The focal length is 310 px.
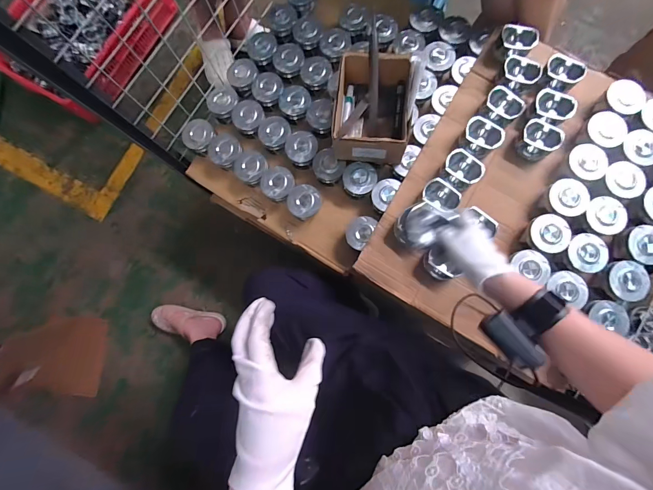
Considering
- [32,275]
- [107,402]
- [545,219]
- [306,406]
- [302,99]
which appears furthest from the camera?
[32,275]

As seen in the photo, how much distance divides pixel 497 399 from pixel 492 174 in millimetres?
481

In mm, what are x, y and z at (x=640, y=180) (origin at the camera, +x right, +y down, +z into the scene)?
(608, -124, 608)

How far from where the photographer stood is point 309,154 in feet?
2.331

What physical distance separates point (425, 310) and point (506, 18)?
0.703 meters

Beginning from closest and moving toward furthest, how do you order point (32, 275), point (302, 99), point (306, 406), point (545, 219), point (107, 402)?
point (306, 406), point (545, 219), point (302, 99), point (107, 402), point (32, 275)

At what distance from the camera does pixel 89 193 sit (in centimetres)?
117.1

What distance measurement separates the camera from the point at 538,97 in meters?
0.653

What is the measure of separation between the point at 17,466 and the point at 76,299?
0.628 meters

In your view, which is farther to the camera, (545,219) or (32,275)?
(32,275)

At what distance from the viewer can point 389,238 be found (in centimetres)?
65.2

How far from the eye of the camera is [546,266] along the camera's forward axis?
59.7 cm

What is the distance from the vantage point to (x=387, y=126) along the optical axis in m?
0.712

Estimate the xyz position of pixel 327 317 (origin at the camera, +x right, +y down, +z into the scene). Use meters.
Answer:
(0.003, 0.130, 0.564)

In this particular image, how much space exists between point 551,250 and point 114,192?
4.492ft

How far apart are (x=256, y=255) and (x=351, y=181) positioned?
0.514m

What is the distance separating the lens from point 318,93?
763 mm

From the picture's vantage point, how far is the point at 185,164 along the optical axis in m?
0.785

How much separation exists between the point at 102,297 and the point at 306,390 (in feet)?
3.580

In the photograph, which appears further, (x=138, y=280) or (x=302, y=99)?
(x=138, y=280)

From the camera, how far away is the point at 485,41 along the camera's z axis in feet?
2.329

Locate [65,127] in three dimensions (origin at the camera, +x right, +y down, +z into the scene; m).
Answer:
(-0.959, -0.433, 1.157)
